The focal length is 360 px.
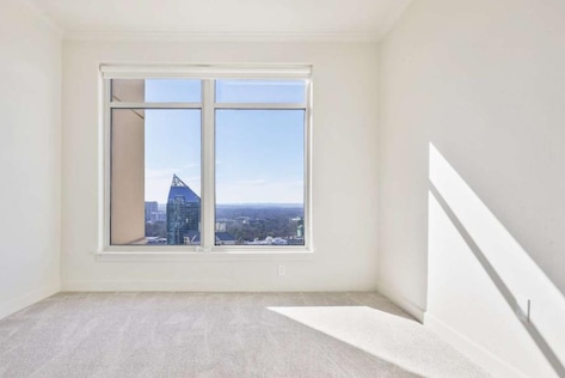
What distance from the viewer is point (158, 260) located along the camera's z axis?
3746mm

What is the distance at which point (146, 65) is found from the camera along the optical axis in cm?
380

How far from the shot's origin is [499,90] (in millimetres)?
2118

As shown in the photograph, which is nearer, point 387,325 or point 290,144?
point 387,325

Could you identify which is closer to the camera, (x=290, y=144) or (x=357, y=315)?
(x=357, y=315)

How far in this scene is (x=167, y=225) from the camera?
155 inches

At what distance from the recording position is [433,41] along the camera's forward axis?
286 centimetres

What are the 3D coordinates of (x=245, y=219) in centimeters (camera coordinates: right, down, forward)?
(-42, 34, 402)

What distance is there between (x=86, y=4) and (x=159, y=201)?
198 cm

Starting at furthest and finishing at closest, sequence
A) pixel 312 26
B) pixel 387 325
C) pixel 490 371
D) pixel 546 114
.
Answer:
pixel 312 26
pixel 387 325
pixel 490 371
pixel 546 114

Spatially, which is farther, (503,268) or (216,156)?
(216,156)

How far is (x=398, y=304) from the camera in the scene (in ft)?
11.2

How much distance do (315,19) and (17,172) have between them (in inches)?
119

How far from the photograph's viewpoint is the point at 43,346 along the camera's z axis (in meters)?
2.32

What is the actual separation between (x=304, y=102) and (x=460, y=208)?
2113 millimetres

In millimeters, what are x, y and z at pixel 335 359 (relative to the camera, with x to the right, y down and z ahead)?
(318, 1052, 2259)

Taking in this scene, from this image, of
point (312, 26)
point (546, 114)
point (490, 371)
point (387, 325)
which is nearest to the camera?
point (546, 114)

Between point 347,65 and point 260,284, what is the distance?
2484 millimetres

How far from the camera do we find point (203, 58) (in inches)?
150

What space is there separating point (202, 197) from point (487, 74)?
110 inches

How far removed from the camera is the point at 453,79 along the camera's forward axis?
2.58 m

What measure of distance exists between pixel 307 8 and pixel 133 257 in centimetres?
297

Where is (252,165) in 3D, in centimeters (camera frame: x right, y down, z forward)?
(-34, -26, 403)
